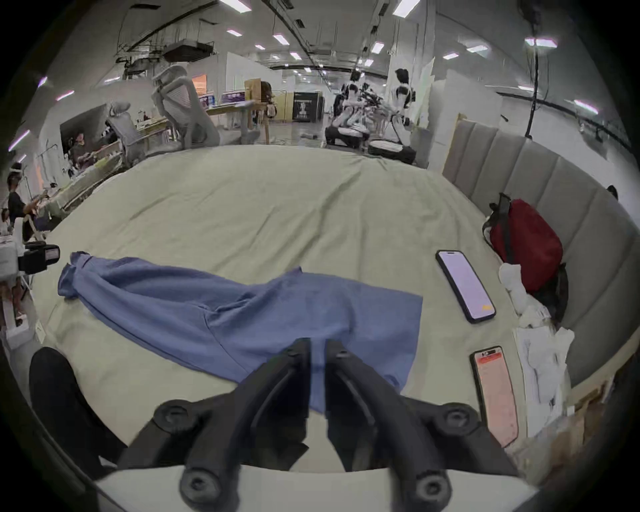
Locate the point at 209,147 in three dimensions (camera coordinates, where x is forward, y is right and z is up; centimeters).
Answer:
(86.7, -64.4, 63.2)

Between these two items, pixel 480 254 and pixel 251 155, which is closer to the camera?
pixel 480 254

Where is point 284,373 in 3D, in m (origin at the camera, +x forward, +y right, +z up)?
(0.069, -0.015, -0.049)

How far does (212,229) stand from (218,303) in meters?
0.173

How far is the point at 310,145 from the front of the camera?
297.6 cm

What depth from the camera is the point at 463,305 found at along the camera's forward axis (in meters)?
0.242

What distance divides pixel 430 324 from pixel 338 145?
355.3 cm

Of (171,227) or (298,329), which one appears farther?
(171,227)

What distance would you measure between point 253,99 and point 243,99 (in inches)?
6.70

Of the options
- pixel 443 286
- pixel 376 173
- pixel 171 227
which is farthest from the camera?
pixel 376 173

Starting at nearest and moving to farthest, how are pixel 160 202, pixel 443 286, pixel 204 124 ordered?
pixel 443 286 → pixel 160 202 → pixel 204 124

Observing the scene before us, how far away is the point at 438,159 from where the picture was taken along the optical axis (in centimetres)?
222.2

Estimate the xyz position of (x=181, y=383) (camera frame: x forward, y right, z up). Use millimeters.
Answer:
(137, -149, -137)

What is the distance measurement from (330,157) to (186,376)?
2.703 feet

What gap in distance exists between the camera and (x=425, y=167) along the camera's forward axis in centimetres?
240.3

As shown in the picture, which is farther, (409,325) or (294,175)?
(294,175)

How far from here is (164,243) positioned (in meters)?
0.277

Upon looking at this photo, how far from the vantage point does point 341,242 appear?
0.327 meters

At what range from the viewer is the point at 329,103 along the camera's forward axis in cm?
528.5

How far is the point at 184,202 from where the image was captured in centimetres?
38.7

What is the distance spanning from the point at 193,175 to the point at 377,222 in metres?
0.617

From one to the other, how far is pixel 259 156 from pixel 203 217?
47.9 centimetres

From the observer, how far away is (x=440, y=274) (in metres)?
0.294
